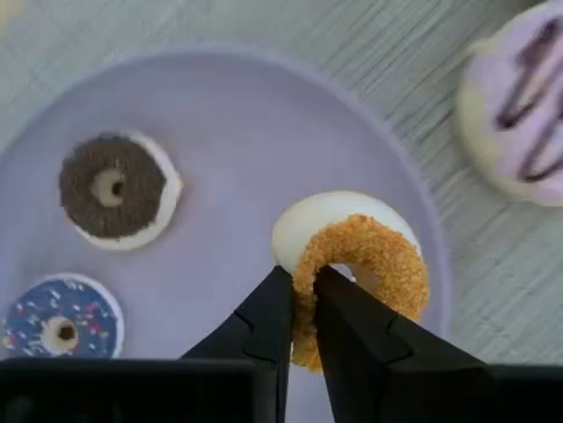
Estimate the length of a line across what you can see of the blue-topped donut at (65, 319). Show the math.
Actual size ≈ 4.4 cm
Edges: (7, 314), (121, 316)
Size in the image = √((121 − 7)² + (316 − 314)²) = 114 px
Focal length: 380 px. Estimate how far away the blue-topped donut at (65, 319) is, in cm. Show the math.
Depth = focal length × actual size ÷ size in the image = 380 × 4.4 ÷ 114 = 14.7 cm
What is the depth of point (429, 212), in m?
0.146
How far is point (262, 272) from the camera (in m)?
0.168
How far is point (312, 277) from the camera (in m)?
0.093
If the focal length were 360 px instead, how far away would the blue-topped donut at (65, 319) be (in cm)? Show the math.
Depth = focal length × actual size ÷ size in the image = 360 × 4.4 ÷ 114 = 13.9 cm
